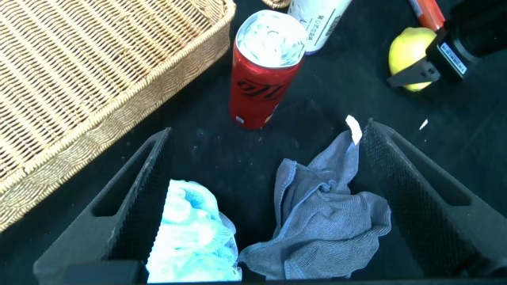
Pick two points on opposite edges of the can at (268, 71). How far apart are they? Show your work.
Actual span ≈ 4.9 cm
Opposite edges: (233, 61), (292, 79)
Apparent span = √((292 - 233)² + (79 - 61)²) = 62 px
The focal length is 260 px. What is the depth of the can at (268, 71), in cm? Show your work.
Depth = focal length × actual span / apparent span = 260 × 4.9 / 62 = 20.5 cm
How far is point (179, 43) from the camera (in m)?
0.338
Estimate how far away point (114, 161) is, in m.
0.294
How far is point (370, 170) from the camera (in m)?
0.328
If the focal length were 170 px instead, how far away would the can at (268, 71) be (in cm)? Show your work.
Depth = focal length × actual span / apparent span = 170 × 4.9 / 62 = 13.4 cm
